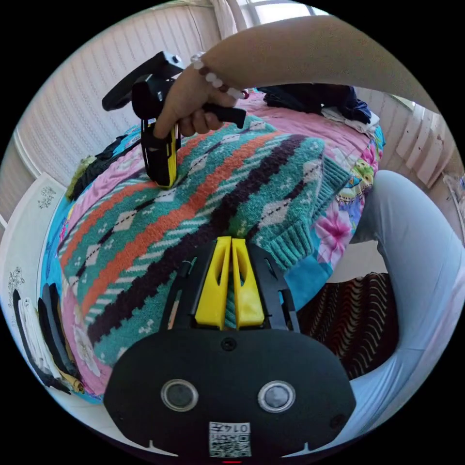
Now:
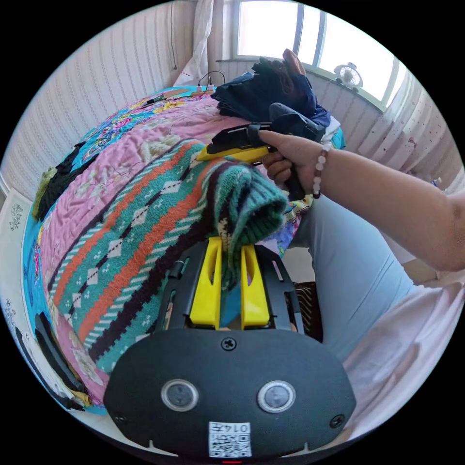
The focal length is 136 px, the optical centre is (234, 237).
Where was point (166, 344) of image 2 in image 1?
on the gripper
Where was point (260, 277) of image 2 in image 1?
moved
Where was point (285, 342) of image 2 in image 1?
on the gripper
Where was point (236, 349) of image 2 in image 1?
on the gripper
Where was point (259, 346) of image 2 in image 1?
on the gripper
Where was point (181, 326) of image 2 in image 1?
on the gripper
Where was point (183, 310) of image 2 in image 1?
on the gripper
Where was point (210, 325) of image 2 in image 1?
on the gripper
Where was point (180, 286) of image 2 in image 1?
on the gripper
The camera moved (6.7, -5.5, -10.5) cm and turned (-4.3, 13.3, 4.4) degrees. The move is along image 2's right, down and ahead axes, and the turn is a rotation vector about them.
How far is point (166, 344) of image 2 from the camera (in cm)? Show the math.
In image 1: it moves with the camera, so can't triangulate
Depth by eye ≈ 4.2 cm
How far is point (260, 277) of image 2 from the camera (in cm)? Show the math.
In image 1: it moved, so can't triangulate
Depth by eye ≈ 8.4 cm
